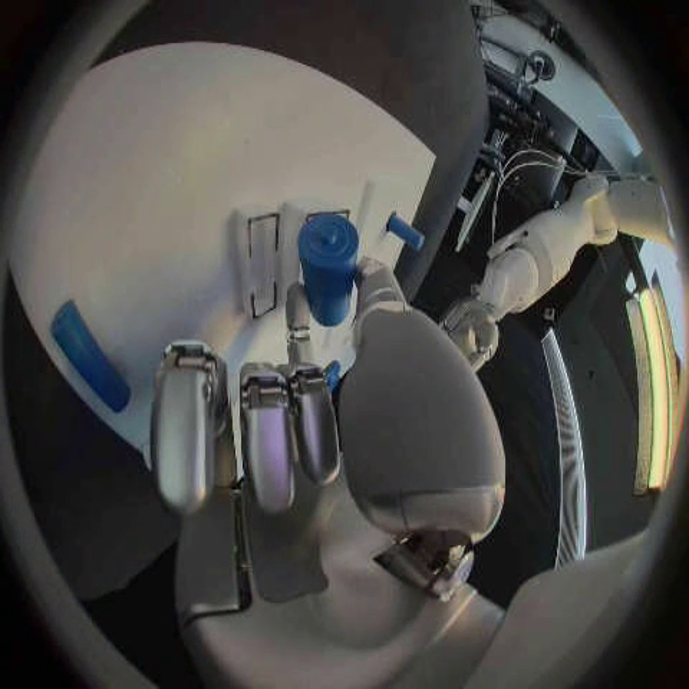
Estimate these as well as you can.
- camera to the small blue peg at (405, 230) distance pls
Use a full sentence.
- The range from the camera to the small blue peg at (405, 230) is 19.2 centimeters.
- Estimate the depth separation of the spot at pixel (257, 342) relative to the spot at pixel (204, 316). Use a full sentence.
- The front-to-back separation from the spot at pixel (204, 316) back to the spot at pixel (257, 342) is 5.1 centimeters.
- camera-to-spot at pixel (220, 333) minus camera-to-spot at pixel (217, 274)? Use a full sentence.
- In this image, the spot at pixel (220, 333) is behind the spot at pixel (217, 274) by roughly 2.2 centimeters.
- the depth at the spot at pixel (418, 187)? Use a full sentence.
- Looking through the camera, the spot at pixel (418, 187) is about 22.2 centimeters away.
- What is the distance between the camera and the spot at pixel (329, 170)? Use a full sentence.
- The range from the camera to the spot at pixel (329, 170) is 10.7 centimeters.
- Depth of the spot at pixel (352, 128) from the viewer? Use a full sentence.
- The spot at pixel (352, 128) has a depth from the camera of 9.9 centimeters.
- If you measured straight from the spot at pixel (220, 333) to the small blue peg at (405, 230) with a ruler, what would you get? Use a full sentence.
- The 3D distance between the spot at pixel (220, 333) and the small blue peg at (405, 230) comes to 19.3 centimeters.
